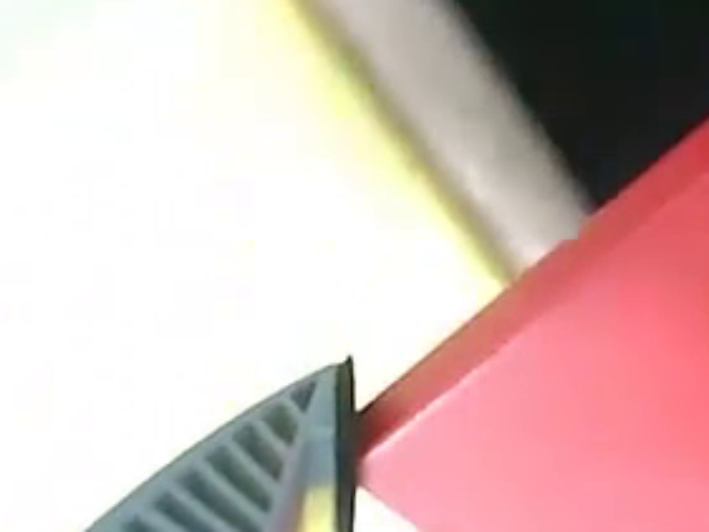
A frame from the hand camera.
- Distance of the red triangle located at [659, 394] from camera < 21 cm? True or false?
- true
- I need to know which is nearer the camera, the wooden tray located at [410, 51] or pixel [82, 336]. Tell me briefly.
- The wooden tray located at [410, 51] is nearer.
- Need the closer of pixel [258, 384] and pixel [213, 86] to the camera. Tell me briefly.
- That would be pixel [213, 86].
